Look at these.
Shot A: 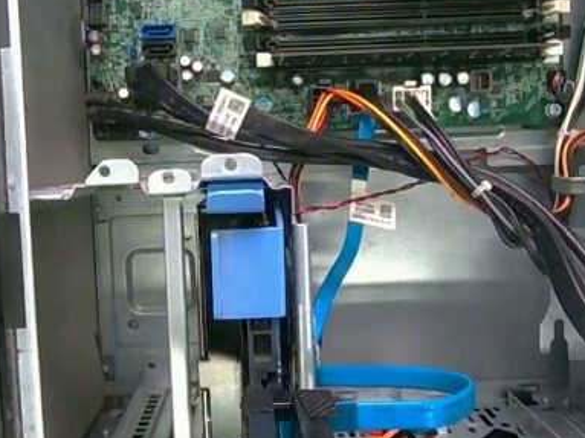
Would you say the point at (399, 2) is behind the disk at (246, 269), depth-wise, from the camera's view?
Yep.
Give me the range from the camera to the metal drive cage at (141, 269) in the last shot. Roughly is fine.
330 mm.
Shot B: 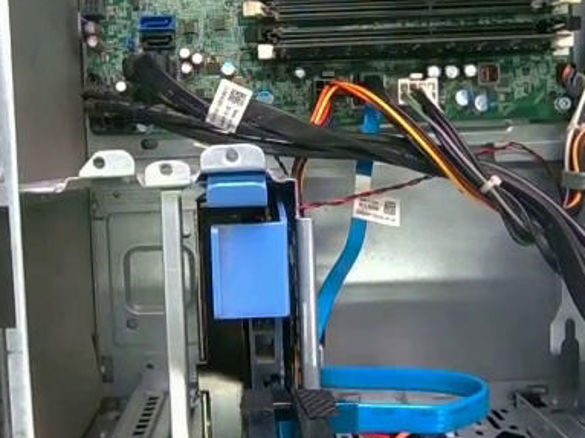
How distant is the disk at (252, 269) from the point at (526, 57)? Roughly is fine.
214 mm.
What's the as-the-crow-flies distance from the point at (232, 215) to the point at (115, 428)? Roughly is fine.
173 mm.
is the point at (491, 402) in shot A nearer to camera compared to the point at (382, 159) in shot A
Nope.
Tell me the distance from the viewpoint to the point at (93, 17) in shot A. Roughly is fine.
294 mm.
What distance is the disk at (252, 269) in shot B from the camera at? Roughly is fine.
168 mm.
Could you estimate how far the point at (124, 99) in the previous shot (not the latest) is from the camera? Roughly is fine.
295 mm.
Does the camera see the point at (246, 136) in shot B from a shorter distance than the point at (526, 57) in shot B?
Yep.
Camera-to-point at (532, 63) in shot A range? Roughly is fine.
319 mm.
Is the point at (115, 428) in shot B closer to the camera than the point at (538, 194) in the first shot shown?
Yep.
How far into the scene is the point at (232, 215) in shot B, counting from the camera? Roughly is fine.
167 mm.
